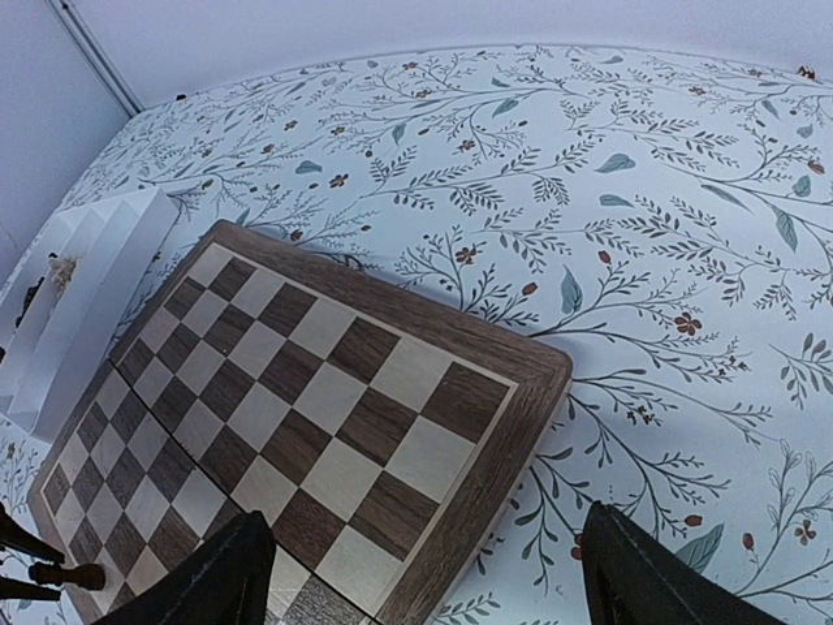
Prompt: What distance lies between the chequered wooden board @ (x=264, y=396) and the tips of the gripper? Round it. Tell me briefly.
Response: Around 16 cm to the chequered wooden board @ (x=264, y=396).

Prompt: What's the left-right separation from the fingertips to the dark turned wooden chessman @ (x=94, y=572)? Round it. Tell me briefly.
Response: Estimate: 19 cm to the left.

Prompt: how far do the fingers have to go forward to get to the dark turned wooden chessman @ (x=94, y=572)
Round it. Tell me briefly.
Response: About 4 cm along the axis.

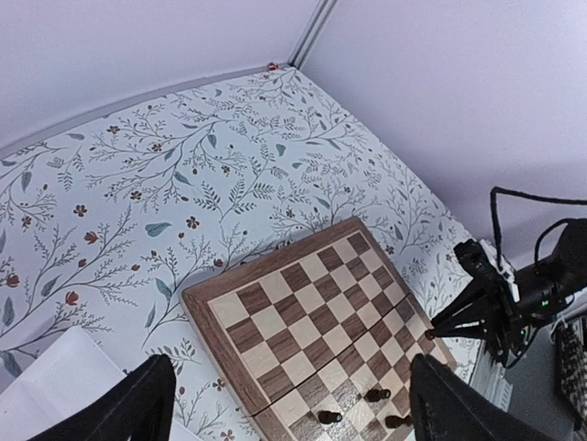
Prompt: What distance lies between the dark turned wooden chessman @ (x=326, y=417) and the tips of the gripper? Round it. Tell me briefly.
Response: Around 24 cm to the dark turned wooden chessman @ (x=326, y=417).

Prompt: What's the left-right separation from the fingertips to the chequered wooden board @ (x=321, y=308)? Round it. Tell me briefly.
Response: Estimate: 3 cm to the right.

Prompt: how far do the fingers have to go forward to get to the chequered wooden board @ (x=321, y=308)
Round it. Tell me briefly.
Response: About 21 cm along the axis.

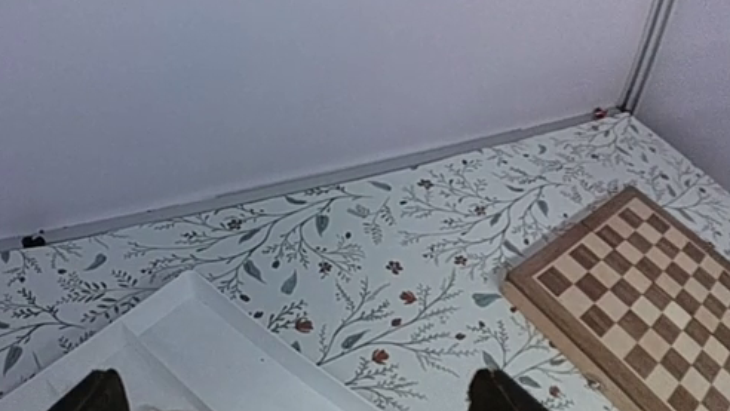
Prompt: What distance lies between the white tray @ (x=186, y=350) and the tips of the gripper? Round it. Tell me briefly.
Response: Around 35 cm to the white tray.

